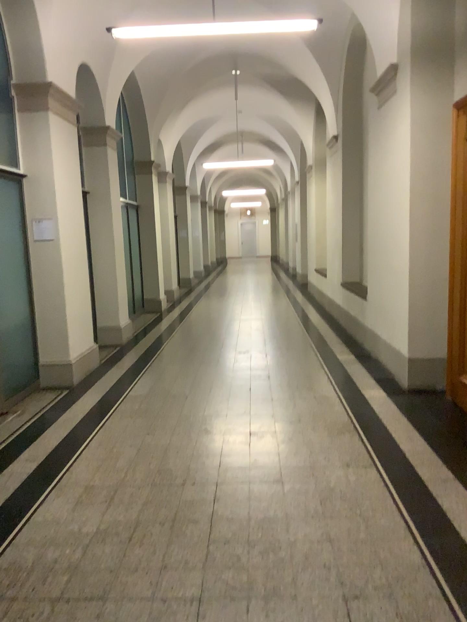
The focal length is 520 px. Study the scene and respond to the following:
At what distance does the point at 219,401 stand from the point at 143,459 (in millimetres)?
1246

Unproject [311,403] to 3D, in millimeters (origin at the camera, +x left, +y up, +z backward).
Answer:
(-695, -875, -4551)

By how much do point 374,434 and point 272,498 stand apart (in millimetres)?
1211

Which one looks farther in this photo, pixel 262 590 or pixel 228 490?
pixel 228 490

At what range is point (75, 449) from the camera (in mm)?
3740

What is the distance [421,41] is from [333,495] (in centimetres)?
384

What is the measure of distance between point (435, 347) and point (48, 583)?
3799 mm

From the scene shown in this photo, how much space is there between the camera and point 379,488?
3037 mm

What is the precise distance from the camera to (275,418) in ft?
13.9

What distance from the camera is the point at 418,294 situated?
4777mm

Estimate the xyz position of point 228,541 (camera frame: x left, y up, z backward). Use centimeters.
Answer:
(2, -117, -255)

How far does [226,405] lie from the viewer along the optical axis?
454 cm

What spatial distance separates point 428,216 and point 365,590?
11.3ft

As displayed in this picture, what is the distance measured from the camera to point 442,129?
4555 millimetres

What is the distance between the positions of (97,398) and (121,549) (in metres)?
2.48

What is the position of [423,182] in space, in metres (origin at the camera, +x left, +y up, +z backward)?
(-1.71, 1.09, -4.63)

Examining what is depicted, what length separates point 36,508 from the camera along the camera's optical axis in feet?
9.56

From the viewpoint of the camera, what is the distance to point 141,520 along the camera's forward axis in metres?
2.77

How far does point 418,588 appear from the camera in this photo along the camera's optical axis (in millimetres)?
2176
